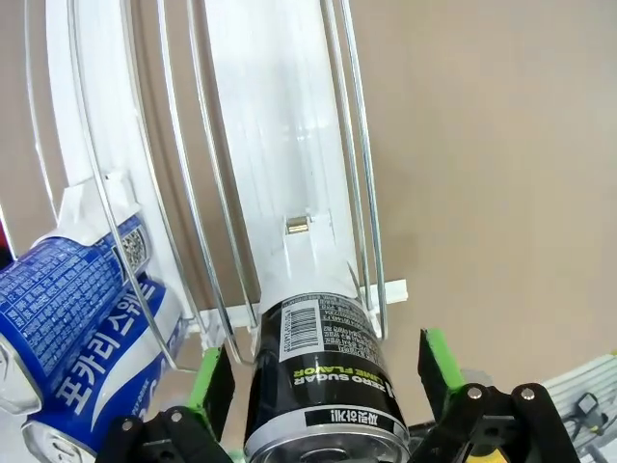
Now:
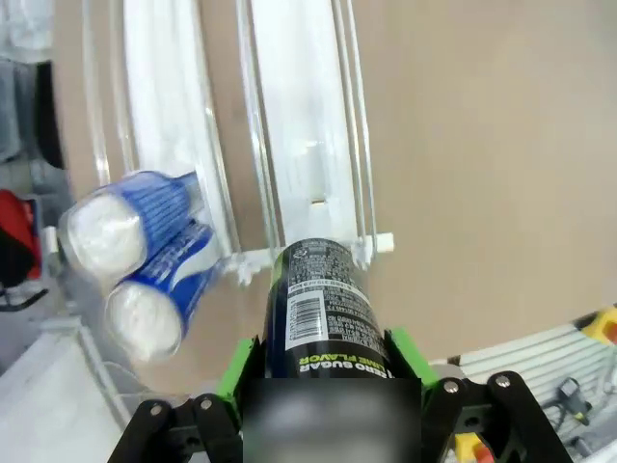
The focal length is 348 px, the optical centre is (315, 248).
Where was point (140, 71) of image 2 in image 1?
[59, 79]
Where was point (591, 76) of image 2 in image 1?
out of view
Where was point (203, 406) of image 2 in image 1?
on the gripper
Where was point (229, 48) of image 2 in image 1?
[170, 34]
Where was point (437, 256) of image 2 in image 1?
[463, 305]
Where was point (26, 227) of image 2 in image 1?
hidden
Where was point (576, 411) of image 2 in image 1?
[592, 425]
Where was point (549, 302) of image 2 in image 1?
[586, 341]
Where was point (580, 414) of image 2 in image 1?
[596, 427]
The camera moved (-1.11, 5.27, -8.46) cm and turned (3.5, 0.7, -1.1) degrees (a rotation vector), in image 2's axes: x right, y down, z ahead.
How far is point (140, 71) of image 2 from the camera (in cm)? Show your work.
In image 1: (59, 79)
Lens distortion: too large to triangulate
Depth ≈ 24.9 cm
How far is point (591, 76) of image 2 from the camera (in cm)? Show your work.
In image 1: out of view, so can't triangulate
Depth ≈ 26.9 cm
